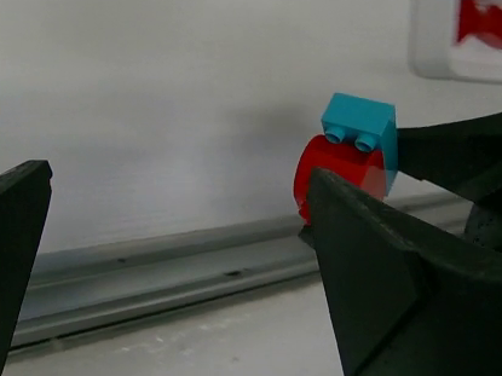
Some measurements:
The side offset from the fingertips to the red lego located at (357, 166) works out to 8 cm to the right.
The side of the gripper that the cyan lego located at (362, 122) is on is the right.
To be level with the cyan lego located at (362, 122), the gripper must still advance 7 cm.
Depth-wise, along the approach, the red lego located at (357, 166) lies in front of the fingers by 5 cm.
